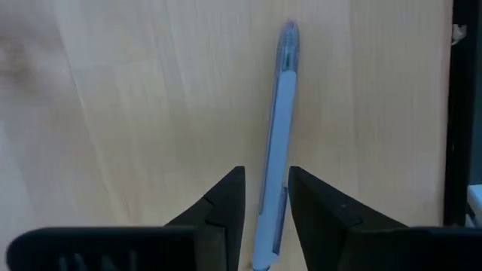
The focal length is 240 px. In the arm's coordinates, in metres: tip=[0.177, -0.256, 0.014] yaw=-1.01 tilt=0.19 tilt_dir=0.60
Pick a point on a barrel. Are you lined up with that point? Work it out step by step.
Barrel: at (273, 207)
Where the gripper would land: (261, 164)
Offset right in the picture ≈ 0.006 m
Offset up in the picture ≈ -0.024 m
Picture right, in the arm's axes = (cos(yaw), sin(yaw)) = (cos(-1.01), sin(-1.01)) = (0.532, -0.847)
Picture up, in the arm's axes = (-sin(yaw), cos(yaw)) = (0.847, 0.532)
Move = offset right × picture right + offset up × picture up = 0.006 × (0.532, -0.847) + (-0.024) × (0.847, 0.532) = (-0.017, -0.018) m
Target = tip + move = (0.177, -0.256) + (-0.017, -0.018) = (0.160, -0.274) m
Length of the move = √((-0.017)² + (-0.018)²) = 0.025 m
Lined up (within 0.02 m)? 0.025 ≥ 0.02, so no
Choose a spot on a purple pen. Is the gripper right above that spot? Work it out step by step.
Purple pen: at (285, 90)
Where the gripper would land: (261, 164)
Offset right in the picture ≈ 0.011 m
Offset up in the picture ≈ 0.040 m
Picture right, in the arm's axes = (cos(yaw), sin(yaw)) = (cos(-1.01), sin(-1.01)) = (0.532, -0.847)
Picture up, in the arm's axes = (-sin(yaw), cos(yaw)) = (0.847, 0.532)
Move = offset right × picture right + offset up × picture up = 0.011 × (0.532, -0.847) + 0.040 × (0.847, 0.532) = (0.040, 0.012) m
Target = tip + move = (0.177, -0.256) + (0.040, 0.012) = (0.217, -0.244) m
Length of the move = √(0.040² + 0.012²) = 0.042 m
Lined up (within 0.02 m)? 0.042 ≥ 0.02, so no
